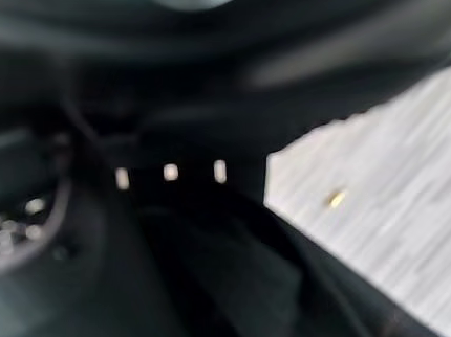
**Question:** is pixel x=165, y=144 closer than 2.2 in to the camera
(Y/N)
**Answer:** N

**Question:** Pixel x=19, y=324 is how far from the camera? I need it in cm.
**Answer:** 5.1

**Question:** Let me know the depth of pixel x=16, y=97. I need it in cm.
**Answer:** 5.2

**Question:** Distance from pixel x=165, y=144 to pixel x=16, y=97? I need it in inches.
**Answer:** 1.4

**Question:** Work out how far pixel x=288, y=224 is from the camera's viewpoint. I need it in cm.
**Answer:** 12.4

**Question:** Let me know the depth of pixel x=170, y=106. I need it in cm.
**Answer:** 6.1

